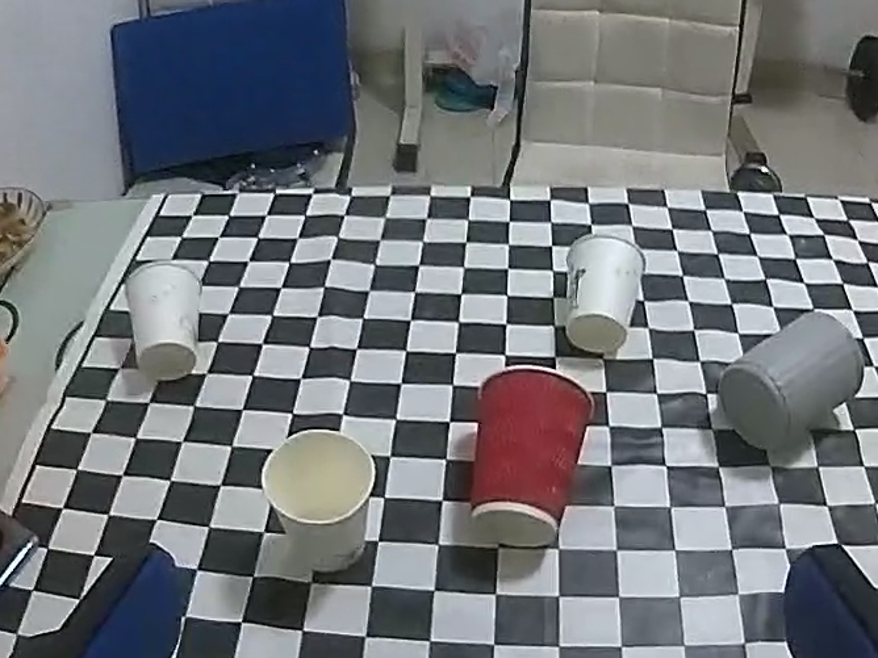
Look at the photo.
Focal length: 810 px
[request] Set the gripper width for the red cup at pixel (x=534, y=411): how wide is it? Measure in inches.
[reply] approximately 2.9 in
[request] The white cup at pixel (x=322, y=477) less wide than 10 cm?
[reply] yes
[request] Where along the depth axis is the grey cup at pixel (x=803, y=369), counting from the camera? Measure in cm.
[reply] approximately 63.0 cm
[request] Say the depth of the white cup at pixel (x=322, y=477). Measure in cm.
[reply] approximately 54.0 cm
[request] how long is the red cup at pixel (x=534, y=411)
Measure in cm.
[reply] approximately 13.5 cm
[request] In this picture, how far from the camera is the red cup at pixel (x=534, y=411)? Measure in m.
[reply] approximately 0.595 m
